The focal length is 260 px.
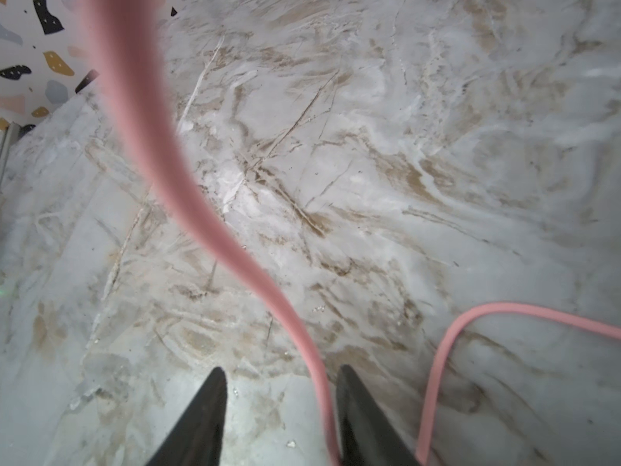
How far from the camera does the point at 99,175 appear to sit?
25.8 centimetres

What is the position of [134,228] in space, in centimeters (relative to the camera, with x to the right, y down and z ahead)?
(-15.2, -0.4, 20.9)

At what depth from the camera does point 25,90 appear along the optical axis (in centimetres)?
38.6

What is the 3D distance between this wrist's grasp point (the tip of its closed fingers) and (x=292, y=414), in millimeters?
46

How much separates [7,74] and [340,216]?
58.9 centimetres

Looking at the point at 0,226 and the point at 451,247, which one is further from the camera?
the point at 0,226

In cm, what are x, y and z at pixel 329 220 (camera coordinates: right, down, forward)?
(1.1, -0.7, 16.4)

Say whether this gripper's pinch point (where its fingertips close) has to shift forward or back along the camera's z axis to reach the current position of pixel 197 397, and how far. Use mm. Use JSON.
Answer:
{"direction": "back", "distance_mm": 20}

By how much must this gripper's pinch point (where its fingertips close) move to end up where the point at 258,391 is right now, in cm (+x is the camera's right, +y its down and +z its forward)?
(-1.6, 2.7, 4.0)

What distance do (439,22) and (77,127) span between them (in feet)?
1.405

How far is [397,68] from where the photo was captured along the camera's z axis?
0.201 meters

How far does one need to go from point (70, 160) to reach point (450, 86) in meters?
0.401

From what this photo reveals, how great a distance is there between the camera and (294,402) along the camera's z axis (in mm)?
129

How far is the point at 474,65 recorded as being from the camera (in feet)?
0.604

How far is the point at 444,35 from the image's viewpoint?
0.202 metres

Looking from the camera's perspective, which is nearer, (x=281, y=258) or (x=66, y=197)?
(x=281, y=258)

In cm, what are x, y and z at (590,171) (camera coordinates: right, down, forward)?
(13.2, -2.8, 14.0)

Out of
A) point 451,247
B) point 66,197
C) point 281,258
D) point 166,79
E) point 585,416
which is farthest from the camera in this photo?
point 166,79

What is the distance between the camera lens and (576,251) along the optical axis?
0.128 meters

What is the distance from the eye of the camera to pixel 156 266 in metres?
0.185

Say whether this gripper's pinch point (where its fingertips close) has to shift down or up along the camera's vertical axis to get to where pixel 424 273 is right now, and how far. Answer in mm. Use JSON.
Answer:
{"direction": "up", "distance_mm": 31}

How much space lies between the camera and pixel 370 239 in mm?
153

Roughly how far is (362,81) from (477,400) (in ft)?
0.648

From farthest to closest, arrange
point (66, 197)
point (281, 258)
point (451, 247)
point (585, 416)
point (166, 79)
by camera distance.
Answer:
point (166, 79)
point (66, 197)
point (281, 258)
point (451, 247)
point (585, 416)

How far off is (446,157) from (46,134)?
1.663ft
